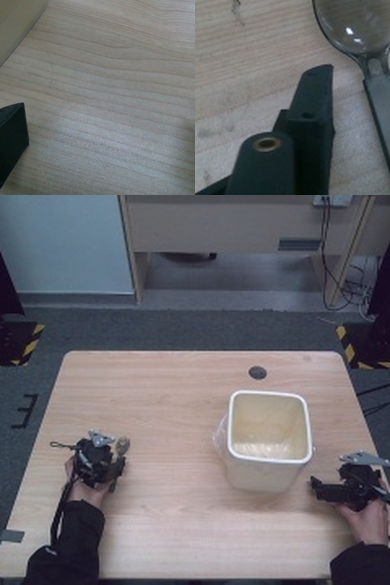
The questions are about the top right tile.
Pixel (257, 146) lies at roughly 7 cm from the camera.
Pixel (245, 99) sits 12 cm from the camera.
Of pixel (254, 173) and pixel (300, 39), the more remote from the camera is pixel (300, 39).
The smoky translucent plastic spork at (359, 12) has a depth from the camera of 12 cm.
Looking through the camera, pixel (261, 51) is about 13 cm away.
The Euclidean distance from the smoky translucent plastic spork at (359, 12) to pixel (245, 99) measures 5 cm.
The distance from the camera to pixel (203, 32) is 13 cm.
